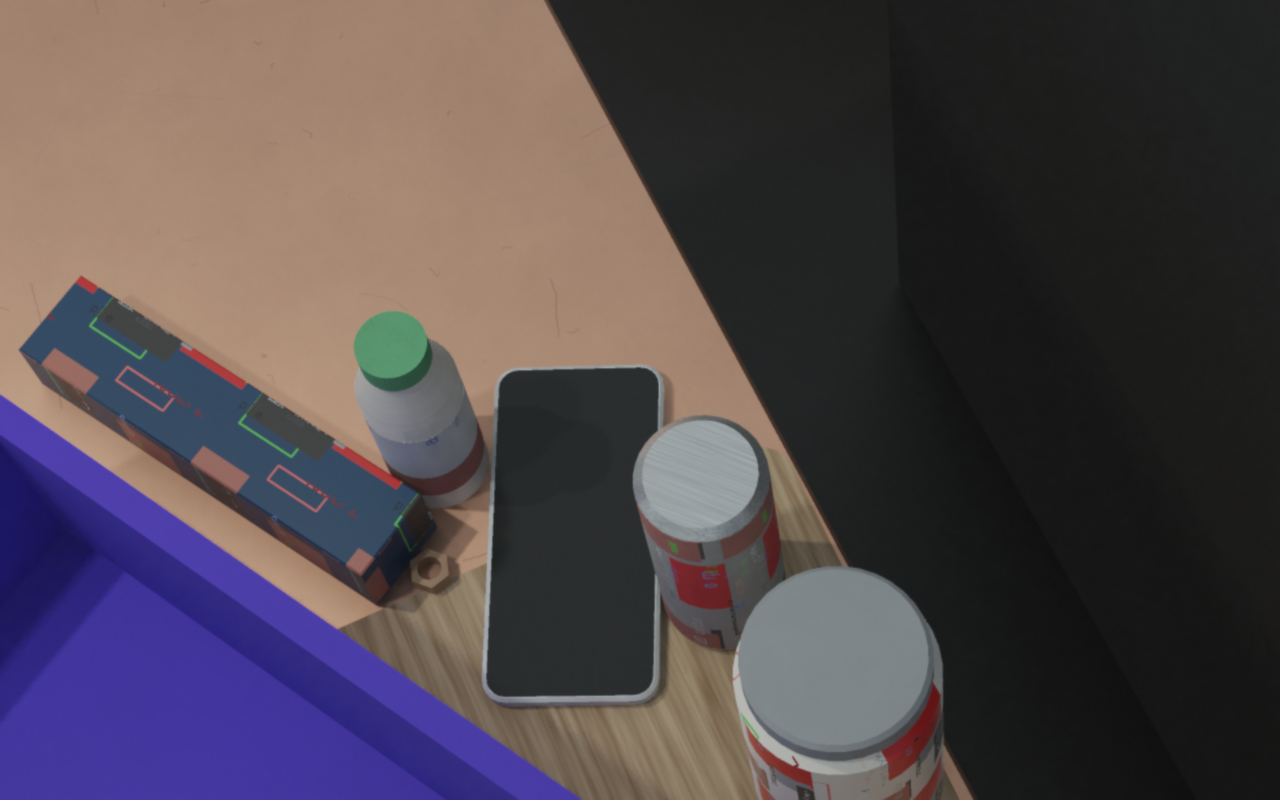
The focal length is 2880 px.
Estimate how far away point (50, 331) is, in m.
1.273
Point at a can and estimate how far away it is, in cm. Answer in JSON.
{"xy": [709, 525], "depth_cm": 110.0}
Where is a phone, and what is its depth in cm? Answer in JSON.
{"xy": [571, 539], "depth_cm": 123.9}
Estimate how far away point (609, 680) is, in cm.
121.1
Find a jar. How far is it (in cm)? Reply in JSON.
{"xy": [841, 691], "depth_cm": 104.8}
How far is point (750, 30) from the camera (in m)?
2.389
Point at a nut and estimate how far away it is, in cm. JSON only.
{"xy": [425, 561], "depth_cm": 124.6}
